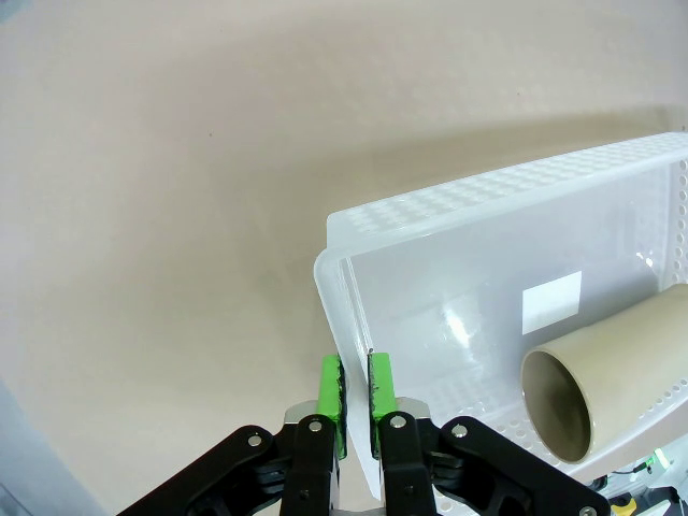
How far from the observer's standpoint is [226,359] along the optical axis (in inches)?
10.67

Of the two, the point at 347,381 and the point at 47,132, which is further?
the point at 47,132

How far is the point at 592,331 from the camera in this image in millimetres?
214

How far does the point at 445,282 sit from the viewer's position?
0.750 ft

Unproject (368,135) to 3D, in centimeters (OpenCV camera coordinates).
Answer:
(1.4, -7.2, 21.2)

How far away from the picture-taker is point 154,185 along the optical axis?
0.220m

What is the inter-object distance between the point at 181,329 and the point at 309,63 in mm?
196

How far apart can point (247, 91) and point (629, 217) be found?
264 millimetres

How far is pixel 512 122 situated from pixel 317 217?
13.2cm

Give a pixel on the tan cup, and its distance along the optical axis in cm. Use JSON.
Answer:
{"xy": [586, 376], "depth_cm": 18.7}

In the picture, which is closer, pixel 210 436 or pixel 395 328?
pixel 395 328

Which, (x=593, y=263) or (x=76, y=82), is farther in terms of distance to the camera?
(x=593, y=263)

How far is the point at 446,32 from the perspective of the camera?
18.8cm

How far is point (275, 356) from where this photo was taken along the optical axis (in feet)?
0.884

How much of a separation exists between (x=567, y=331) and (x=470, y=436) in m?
0.208

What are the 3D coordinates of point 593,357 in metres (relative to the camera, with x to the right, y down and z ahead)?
(0.150, 0.056, 0.195)

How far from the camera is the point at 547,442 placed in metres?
0.222

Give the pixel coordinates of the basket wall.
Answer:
(484, 205)

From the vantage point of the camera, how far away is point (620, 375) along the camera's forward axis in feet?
0.605
